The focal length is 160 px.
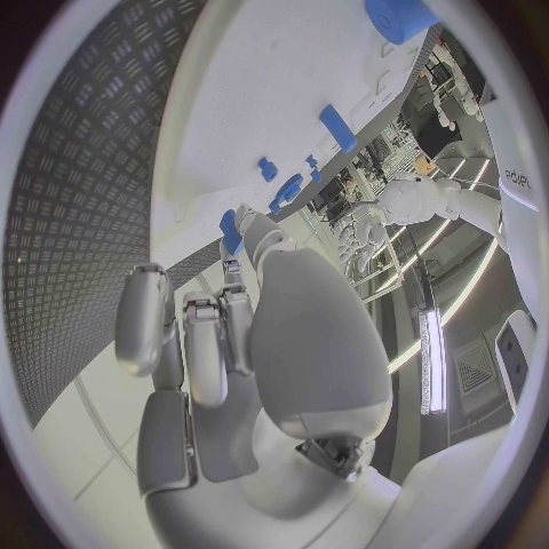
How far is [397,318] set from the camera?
212.7 centimetres

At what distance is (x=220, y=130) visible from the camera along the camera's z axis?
0.203 feet

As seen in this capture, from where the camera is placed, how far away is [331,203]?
68.03 inches

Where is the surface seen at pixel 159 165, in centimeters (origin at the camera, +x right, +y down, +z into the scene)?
(-6.0, -4.7, 6.4)

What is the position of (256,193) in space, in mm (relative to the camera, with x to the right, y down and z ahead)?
(-18, -89, 202)

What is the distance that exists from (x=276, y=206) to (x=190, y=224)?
185 mm

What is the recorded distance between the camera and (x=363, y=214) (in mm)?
315

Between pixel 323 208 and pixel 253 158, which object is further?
pixel 323 208

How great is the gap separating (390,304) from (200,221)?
3151 millimetres

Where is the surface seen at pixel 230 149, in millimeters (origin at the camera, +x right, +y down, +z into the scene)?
(-23, -59, 79)

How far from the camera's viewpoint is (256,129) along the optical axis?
0.08 meters

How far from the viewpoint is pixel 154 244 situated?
11.5cm

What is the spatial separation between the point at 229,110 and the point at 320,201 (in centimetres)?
198.8

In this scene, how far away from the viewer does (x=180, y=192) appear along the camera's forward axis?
0.08 m

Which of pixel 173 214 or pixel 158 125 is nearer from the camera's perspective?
pixel 158 125

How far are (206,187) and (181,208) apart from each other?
30mm

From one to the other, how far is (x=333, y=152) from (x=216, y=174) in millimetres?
277

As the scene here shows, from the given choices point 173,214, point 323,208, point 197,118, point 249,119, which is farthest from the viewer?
point 323,208

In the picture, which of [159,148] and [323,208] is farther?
[323,208]

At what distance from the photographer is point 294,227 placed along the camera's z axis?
140.2 cm

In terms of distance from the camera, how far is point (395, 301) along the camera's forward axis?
2275 millimetres

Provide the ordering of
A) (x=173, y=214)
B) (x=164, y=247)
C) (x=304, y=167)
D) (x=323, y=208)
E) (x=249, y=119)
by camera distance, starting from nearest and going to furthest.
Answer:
1. (x=249, y=119)
2. (x=173, y=214)
3. (x=164, y=247)
4. (x=304, y=167)
5. (x=323, y=208)

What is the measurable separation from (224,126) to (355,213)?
350 millimetres
